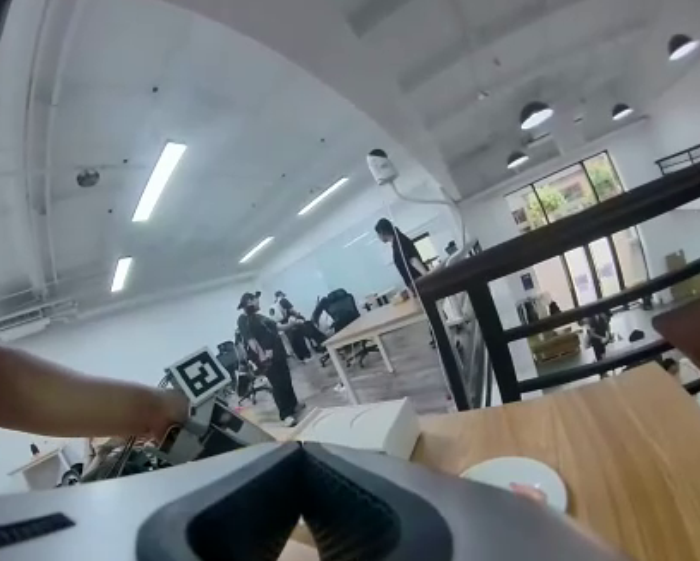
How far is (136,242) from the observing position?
3980 mm

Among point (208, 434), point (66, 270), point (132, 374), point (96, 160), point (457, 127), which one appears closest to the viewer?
point (208, 434)

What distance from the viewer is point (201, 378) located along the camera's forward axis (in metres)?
0.294

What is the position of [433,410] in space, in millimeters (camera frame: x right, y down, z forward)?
(655, 958, 1794)

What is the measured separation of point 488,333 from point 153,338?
19.779 feet

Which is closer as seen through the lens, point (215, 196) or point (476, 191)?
point (215, 196)

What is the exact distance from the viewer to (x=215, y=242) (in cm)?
626.7

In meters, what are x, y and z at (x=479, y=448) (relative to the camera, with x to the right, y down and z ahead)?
(0.224, 0.265, 0.359)

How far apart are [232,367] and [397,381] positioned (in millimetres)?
2796

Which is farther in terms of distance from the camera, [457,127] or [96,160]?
[457,127]

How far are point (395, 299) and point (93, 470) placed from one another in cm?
257.9

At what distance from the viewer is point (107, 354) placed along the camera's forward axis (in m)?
3.604

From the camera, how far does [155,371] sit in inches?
166.19

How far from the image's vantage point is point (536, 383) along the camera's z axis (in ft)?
2.200

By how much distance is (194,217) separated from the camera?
14.763 ft

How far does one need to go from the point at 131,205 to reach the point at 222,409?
441.4 cm

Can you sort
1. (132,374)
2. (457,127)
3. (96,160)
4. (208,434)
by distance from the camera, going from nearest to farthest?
(208,434)
(96,160)
(132,374)
(457,127)

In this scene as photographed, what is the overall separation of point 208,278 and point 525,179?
858.3 centimetres

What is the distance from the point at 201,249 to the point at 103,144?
4.240 meters

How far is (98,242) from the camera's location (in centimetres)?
322.8

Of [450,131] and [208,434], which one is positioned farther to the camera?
[450,131]

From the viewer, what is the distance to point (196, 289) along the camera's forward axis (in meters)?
5.740

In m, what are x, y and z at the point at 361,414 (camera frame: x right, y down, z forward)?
(0.030, 0.275, 0.495)
